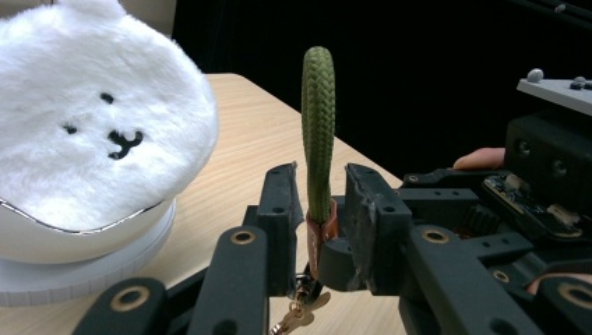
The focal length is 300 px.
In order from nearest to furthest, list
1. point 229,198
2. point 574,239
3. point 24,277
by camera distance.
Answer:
1. point 574,239
2. point 24,277
3. point 229,198

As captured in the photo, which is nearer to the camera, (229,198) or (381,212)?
(381,212)

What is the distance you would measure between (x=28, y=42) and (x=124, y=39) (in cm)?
4.5

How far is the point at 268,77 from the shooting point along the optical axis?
4.379 ft

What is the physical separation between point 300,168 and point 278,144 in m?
0.061

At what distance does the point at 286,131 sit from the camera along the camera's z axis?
0.524 metres

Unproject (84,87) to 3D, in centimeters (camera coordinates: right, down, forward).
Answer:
(-12.2, -4.7, 17.4)

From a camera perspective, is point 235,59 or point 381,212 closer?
point 381,212

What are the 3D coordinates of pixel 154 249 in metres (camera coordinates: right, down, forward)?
(-0.114, 0.066, 0.243)

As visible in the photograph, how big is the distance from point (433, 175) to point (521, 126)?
1.96 inches

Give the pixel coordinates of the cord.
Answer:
(319,140)

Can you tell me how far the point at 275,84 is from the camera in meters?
1.322

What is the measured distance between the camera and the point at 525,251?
12.5cm

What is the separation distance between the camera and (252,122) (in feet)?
1.664

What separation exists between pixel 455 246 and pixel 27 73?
20.3cm

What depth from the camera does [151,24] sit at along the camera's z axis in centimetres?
165.6

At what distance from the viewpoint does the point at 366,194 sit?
85 millimetres

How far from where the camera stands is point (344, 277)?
0.411 feet
